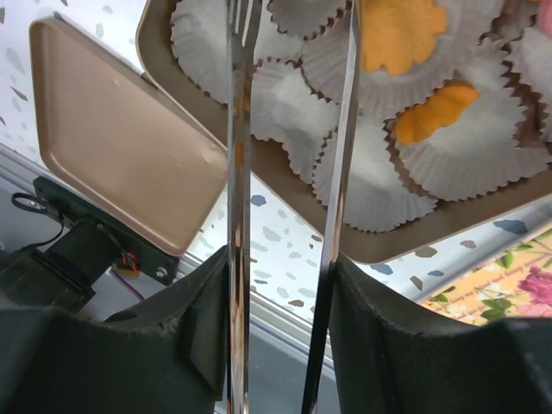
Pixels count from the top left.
Query: Is distance camera to the point at (x=144, y=181) smaller than 16 centimetres? Write 1 for yes and 0 for no.
Result: 0
Query: camera to the point at (x=446, y=311) distance pls
No need to be exact.
Result: Around 29 centimetres.
Query: what depth is the point at (x=467, y=275) at
No need to be exact.
Result: Around 25 centimetres.
Query: which is deeper the point at (x=197, y=47) or the point at (x=60, y=202)
Result: The point at (x=60, y=202).
